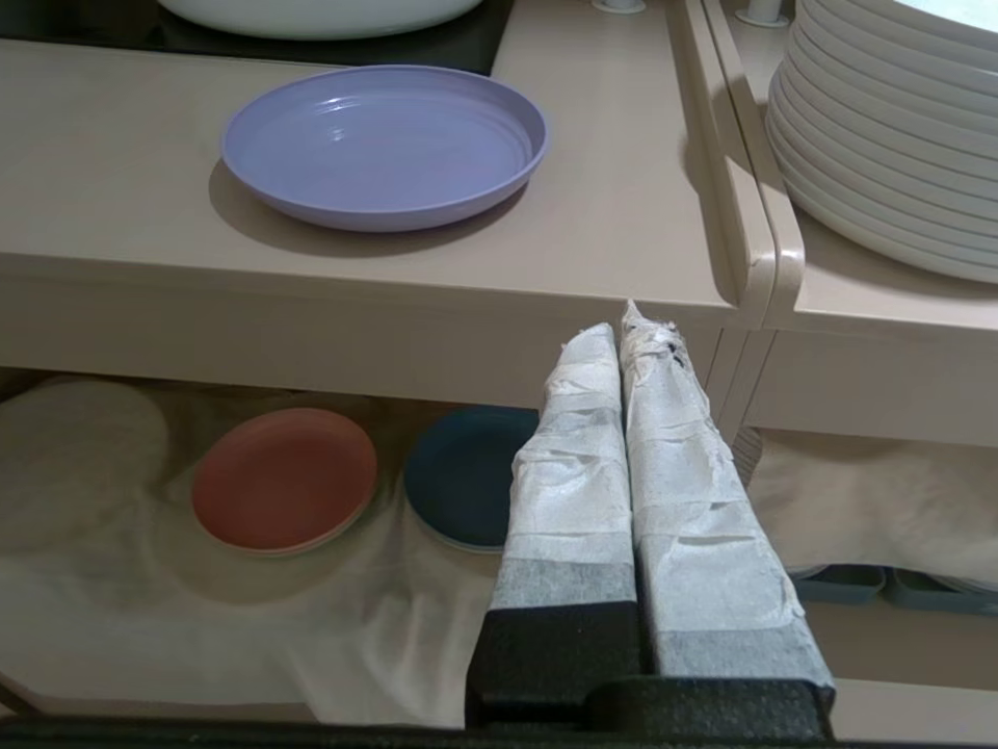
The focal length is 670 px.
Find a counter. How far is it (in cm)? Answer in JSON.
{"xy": [476, 285], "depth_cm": 34.4}
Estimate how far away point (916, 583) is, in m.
0.730
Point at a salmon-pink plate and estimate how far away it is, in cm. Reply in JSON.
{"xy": [285, 480], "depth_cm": 74.9}
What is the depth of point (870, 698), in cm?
69.8
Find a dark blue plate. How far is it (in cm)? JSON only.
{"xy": [466, 473], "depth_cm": 75.0}
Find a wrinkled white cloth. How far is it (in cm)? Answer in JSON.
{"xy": [384, 635], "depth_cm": 67.2}
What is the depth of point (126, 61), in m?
0.507
